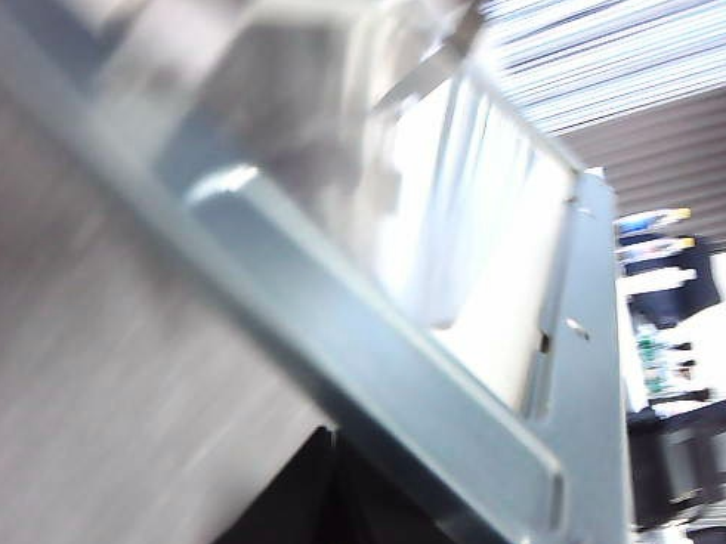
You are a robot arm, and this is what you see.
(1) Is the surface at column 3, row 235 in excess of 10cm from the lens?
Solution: yes
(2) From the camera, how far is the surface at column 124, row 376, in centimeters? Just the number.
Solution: 20.7
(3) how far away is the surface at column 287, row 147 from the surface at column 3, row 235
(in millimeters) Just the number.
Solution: 156
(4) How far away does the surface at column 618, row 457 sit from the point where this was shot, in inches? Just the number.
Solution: 5.7
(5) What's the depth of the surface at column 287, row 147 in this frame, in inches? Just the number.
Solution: 12.2
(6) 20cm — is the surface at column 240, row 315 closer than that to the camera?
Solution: yes
